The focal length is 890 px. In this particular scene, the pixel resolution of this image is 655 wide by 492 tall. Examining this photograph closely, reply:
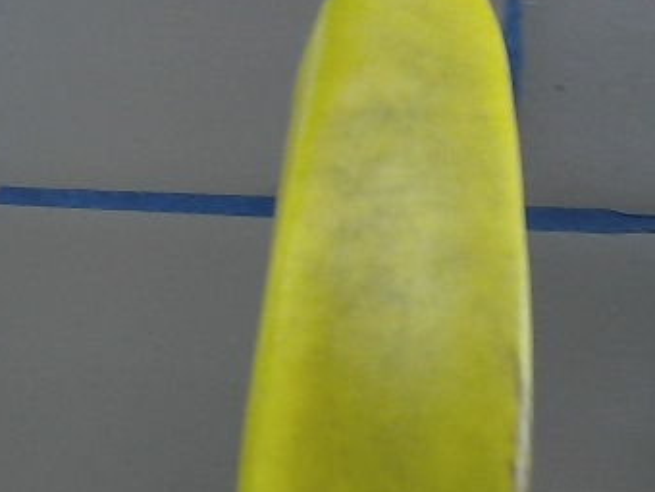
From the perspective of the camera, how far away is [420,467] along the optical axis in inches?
4.49

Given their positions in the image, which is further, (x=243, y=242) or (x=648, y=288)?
(x=243, y=242)

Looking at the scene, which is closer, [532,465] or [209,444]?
[532,465]

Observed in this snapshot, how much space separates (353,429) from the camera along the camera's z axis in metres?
0.115

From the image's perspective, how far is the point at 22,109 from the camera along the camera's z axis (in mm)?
461

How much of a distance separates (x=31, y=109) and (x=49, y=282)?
3.80 inches

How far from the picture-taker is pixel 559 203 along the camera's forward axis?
1.227 feet

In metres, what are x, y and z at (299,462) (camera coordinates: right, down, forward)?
(-0.004, 0.029, 0.117)

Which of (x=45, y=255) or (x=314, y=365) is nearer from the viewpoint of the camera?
(x=314, y=365)

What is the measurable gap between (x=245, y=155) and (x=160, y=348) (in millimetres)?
99

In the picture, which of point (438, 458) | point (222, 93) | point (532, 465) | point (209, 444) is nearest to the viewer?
point (438, 458)

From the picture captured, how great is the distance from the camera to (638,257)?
35.8 cm

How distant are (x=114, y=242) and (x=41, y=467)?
0.112 metres

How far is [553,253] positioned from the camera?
368 mm

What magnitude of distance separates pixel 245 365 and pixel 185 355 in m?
0.029

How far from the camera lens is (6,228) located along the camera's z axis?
1.456 ft

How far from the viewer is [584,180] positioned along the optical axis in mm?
373

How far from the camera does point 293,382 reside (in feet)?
0.389

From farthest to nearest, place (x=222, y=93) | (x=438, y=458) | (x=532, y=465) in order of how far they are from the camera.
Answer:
(x=222, y=93) → (x=532, y=465) → (x=438, y=458)

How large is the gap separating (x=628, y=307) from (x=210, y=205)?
0.614 ft

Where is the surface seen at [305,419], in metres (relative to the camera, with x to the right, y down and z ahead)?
(-0.003, 0.023, 0.118)

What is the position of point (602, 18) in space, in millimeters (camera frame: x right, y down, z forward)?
(115, -95, 389)

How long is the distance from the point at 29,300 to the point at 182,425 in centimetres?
10.5
